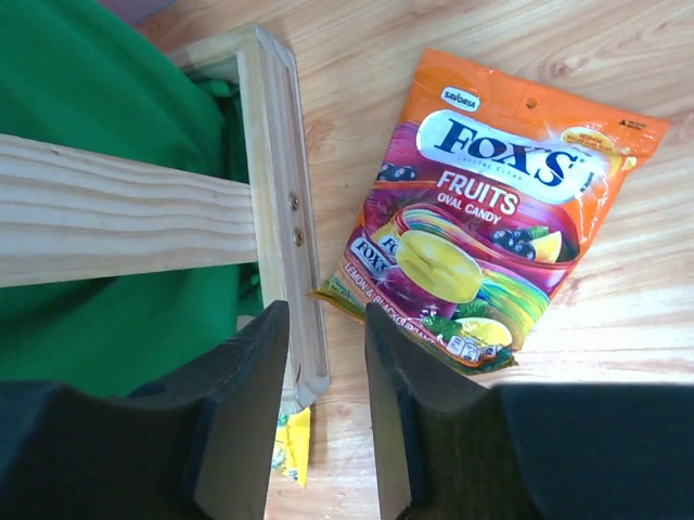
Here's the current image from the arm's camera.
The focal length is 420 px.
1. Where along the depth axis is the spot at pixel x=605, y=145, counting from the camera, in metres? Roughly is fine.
0.22 m
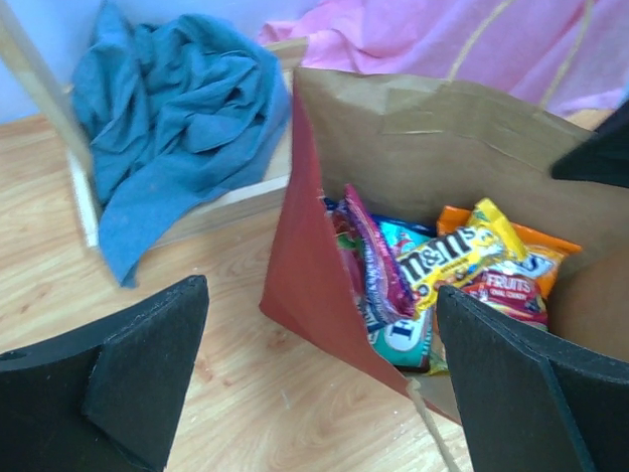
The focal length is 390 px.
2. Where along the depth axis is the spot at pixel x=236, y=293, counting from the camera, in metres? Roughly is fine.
0.47 m
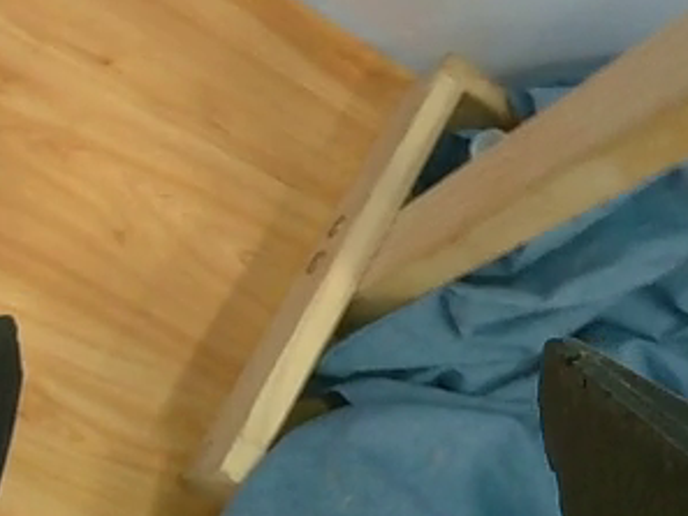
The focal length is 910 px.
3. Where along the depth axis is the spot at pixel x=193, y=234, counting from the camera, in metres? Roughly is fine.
0.42 m
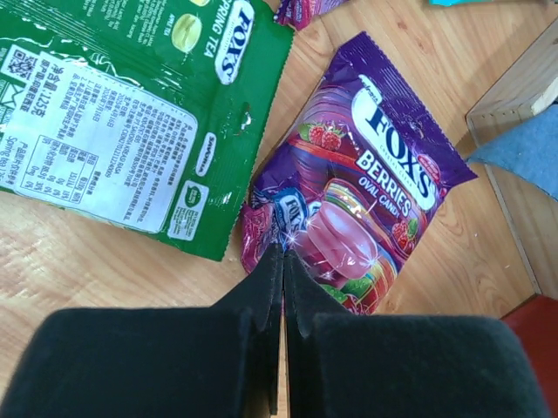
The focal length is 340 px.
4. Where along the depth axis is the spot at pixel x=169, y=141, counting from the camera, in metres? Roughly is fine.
0.15 m
